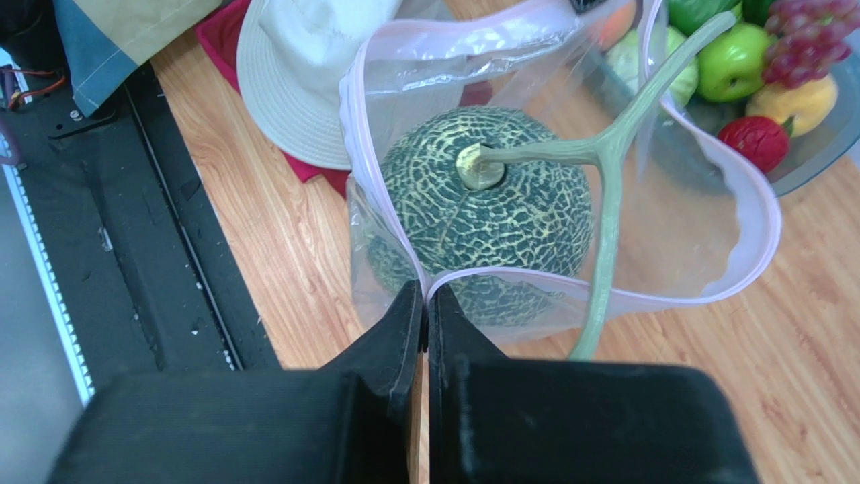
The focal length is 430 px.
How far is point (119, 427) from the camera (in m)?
0.03
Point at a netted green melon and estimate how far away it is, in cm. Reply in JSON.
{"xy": [484, 202], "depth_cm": 16.4}
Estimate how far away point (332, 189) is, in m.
0.47
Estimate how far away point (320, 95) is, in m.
0.39
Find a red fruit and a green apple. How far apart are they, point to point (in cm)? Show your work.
Red fruit: at (751, 140), depth ≈ 45.5 cm
Green apple: at (737, 60), depth ≈ 45.4 cm
Gap in the image plane ≈ 8.6 cm
Depth gap = 45.5 − 45.4 = 0.1 cm
Total distance = √(gap in the image plane² + depth gap²) = √(8.6² + 0.1²) = 8.6 cm
